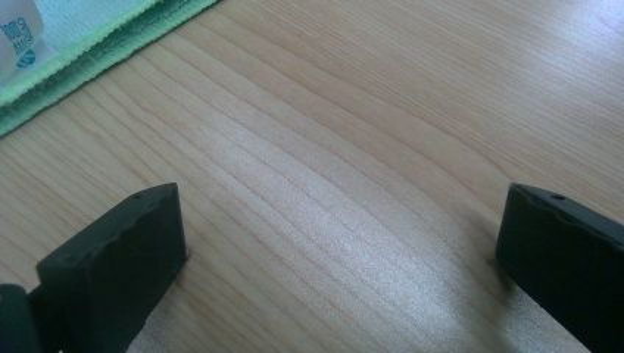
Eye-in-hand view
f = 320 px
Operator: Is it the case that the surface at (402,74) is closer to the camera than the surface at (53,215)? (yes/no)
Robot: no
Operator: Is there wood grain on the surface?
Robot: Yes, wood grain is visible
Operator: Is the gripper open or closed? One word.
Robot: Open
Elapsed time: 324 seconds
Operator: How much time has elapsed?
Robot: 324 seconds
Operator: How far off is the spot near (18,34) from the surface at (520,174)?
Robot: about 17.6 cm
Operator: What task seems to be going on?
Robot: Unclear; nothing is being gripped
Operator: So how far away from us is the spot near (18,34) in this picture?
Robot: about 10.8 cm
